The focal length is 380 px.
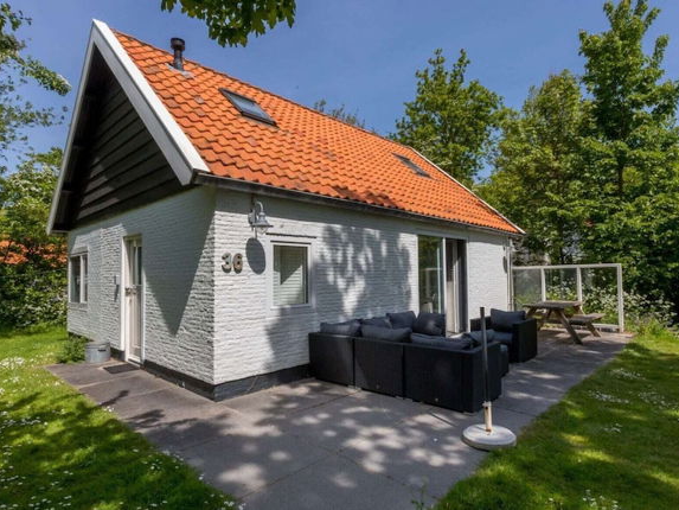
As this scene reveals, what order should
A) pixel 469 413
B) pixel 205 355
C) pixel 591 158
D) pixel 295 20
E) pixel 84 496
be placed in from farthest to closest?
pixel 591 158
pixel 205 355
pixel 469 413
pixel 295 20
pixel 84 496

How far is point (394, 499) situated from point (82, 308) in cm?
1012

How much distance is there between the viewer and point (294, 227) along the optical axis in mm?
6340

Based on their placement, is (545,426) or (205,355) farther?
(205,355)

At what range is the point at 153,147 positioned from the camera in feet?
21.9

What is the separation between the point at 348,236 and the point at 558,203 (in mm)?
11660

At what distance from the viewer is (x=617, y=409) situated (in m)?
4.88

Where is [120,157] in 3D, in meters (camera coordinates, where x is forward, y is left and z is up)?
(7.71, 4.37, 1.95)

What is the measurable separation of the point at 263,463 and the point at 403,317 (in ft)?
14.5

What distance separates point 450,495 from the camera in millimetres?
2973

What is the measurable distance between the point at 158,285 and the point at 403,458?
5148mm

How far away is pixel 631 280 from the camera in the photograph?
40.0 ft

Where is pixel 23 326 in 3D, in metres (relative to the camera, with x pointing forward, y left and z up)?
(13.53, 11.01, -2.49)

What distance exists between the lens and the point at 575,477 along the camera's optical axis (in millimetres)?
3247

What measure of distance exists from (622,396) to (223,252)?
240 inches

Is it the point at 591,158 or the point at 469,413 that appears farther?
the point at 591,158

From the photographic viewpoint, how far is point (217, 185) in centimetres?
520

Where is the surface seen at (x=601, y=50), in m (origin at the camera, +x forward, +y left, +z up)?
(13.51, -9.39, 7.33)

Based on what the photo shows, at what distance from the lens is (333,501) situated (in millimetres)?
2965

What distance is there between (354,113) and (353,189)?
850 inches

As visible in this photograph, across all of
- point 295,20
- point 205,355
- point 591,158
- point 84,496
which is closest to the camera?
point 84,496

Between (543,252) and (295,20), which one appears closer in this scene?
(295,20)

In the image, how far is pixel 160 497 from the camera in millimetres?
3066
